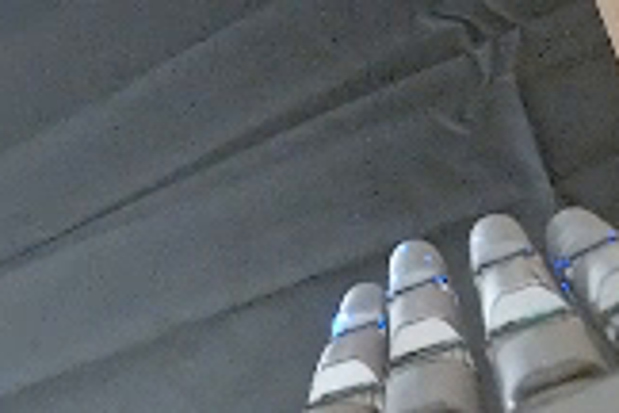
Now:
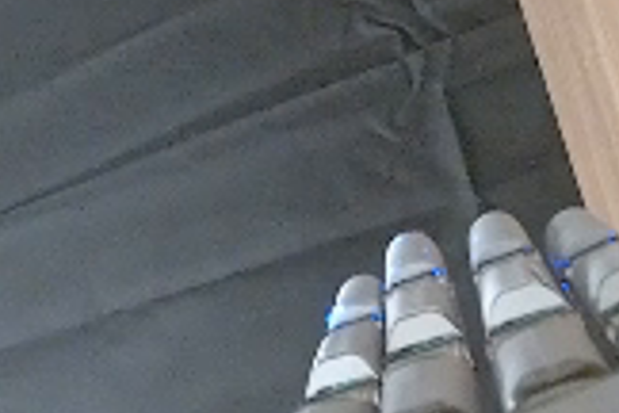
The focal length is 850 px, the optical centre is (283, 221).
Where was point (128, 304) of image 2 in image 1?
[201, 313]
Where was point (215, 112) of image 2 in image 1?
[280, 116]
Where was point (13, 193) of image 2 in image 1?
[82, 208]
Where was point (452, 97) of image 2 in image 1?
[524, 86]
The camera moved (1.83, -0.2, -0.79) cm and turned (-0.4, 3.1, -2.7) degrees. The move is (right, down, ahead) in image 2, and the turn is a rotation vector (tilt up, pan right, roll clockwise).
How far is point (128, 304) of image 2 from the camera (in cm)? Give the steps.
In image 1: (201, 313)
Lens distortion: small, but non-square pixels can throw off triangulation
Depth by eye ≈ 64.7 cm
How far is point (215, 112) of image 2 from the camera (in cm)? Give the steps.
In image 1: (280, 116)
Lens distortion: small, but non-square pixels can throw off triangulation
Depth by eye ≈ 64.9 cm
